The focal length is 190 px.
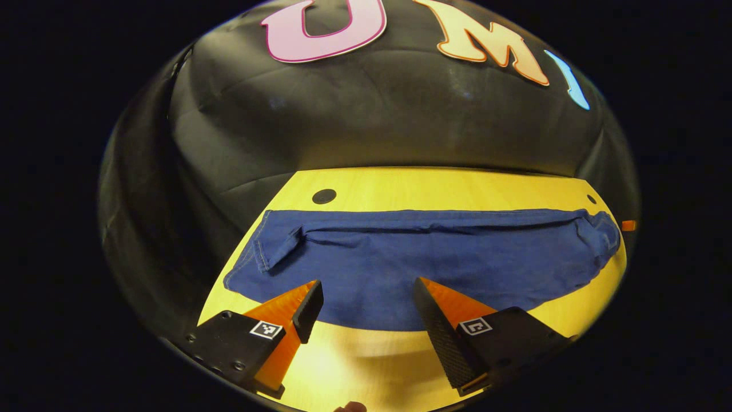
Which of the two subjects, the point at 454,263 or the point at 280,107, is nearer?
the point at 454,263

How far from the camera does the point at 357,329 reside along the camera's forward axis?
0.18 m

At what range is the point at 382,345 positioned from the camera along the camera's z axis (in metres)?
0.16

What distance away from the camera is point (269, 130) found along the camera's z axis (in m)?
0.40

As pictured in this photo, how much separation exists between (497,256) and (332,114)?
0.46 metres

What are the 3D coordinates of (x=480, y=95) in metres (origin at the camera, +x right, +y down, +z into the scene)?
(0.231, -0.263, 0.243)

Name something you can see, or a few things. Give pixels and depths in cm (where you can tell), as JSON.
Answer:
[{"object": "jeans", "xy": [423, 260], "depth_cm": 24.7}, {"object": "yellow wooden worktop", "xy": [434, 186]}]

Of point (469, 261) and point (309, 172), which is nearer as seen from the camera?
point (469, 261)

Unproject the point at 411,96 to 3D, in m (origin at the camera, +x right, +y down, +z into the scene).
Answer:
(0.093, -0.260, 0.295)

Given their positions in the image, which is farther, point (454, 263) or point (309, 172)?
point (309, 172)

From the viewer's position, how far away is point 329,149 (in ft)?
1.46

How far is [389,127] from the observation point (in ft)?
1.22

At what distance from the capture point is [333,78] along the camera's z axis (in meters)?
0.28

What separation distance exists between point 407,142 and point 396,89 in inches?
5.75

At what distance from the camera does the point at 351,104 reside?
13.28 inches

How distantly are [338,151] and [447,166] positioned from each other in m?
0.28

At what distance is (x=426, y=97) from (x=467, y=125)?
114 millimetres

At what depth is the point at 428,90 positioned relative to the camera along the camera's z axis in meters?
0.27
